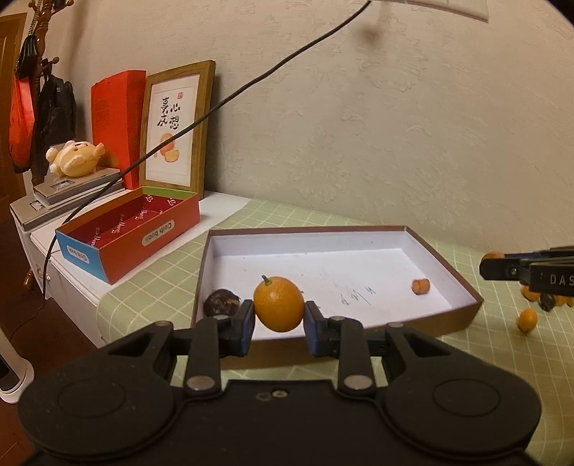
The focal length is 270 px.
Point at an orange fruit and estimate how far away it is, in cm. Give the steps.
Location: (278, 300)
Edge pixels: (277, 331), (280, 277)
Size in the image = √((280 - 277)² + (331 - 277)²) = 54 px
Actual size ≈ 3.1 cm
Distance = focal length · actual size / size in the image = 270 · 3.1 / 54 = 15.5 cm
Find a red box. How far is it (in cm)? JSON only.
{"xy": [118, 96], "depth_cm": 59.4}
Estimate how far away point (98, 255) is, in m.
0.303
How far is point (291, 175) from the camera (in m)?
0.599
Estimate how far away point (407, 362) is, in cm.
6.7
